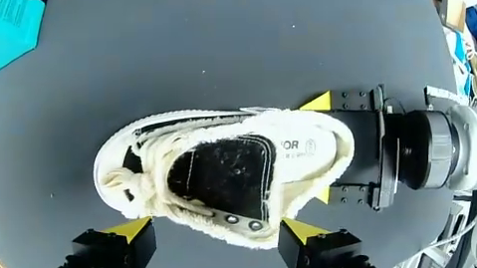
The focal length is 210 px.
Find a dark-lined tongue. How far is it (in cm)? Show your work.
Location: (228, 172)
Endpoints: (172, 166), (271, 179)
Apparent size = √((271 − 172)² + (179 − 166)²) = 100 px
Real size ≈ 6.7 cm
Depth = focal length × real size / apparent size = 210 × 6.7 / 100 = 14.1 cm
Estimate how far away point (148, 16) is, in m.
0.210
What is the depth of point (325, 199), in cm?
20.0
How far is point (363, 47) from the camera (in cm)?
21.4
